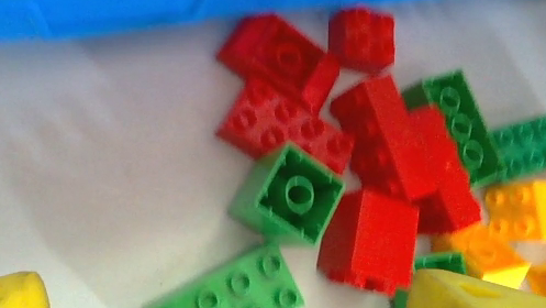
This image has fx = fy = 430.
Input: If someone blew on the red lego at (367, 248) from the side facing away from the middle of the photo, which way would it drift in the image, right or left?
Output: left
Input: If a cloth is pulled across the picture starting from the right edge, which gets covered first: the green brick at (447, 91) or the red studded plastic brick at (265, 47)?
Output: the green brick
Input: Which of the two gets the larger horizontal pixel coordinate, the green brick at (447, 91) or the green lego at (233, 304)?
Output: the green brick
Input: With y pointing up, when moving the mouse from the green brick at (447, 91) to the red lego at (367, 248), is the vertical offset positive or negative?
Output: negative
Input: In top-left-origin pixel coordinates, is the y of the green lego at (233, 304) minus the y of the red lego at (367, 248) positive or negative?
Output: positive
